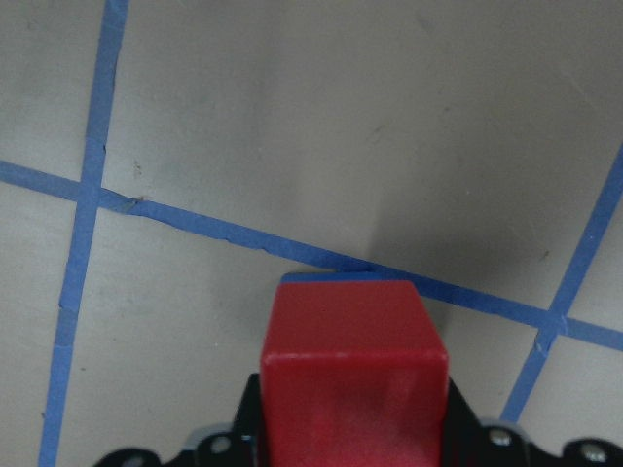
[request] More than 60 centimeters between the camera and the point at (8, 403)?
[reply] No
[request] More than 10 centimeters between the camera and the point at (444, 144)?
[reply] Yes
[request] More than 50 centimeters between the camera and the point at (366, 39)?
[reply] No
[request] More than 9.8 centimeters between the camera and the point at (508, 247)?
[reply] Yes
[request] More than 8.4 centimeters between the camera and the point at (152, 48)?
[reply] Yes
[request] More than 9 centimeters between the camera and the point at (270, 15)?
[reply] Yes
